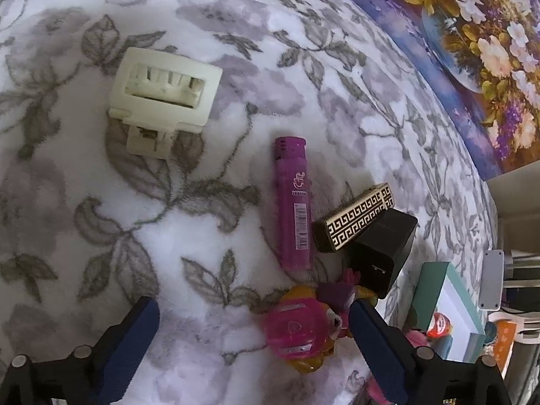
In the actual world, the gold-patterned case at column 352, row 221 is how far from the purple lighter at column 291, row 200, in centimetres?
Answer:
around 4.6 centimetres
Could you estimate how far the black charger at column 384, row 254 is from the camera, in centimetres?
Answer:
around 13.4 centimetres
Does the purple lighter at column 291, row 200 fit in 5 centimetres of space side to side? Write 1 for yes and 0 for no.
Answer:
1
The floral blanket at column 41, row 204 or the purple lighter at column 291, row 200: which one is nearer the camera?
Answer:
the floral blanket
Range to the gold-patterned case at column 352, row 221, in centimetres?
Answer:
around 15.6 centimetres
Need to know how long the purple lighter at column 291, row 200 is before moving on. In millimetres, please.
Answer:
around 81 millimetres
